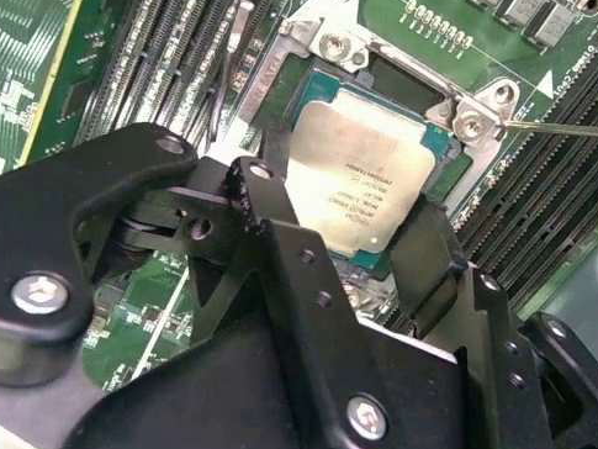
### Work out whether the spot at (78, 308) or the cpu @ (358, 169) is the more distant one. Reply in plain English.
Depth comparison of the spot at (78, 308) and the cpu @ (358, 169): the farther is the cpu @ (358, 169).

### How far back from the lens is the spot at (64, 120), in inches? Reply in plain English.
The estimated depth of the spot at (64, 120) from the camera is 5.1 in.

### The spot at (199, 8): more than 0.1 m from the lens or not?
Yes.

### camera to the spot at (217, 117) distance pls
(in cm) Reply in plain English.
The spot at (217, 117) sits 14.7 cm from the camera.

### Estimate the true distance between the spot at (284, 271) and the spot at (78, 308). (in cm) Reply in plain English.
The distance separating the spot at (284, 271) and the spot at (78, 308) is roughly 3.1 cm.

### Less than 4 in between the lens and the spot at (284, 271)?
Yes.

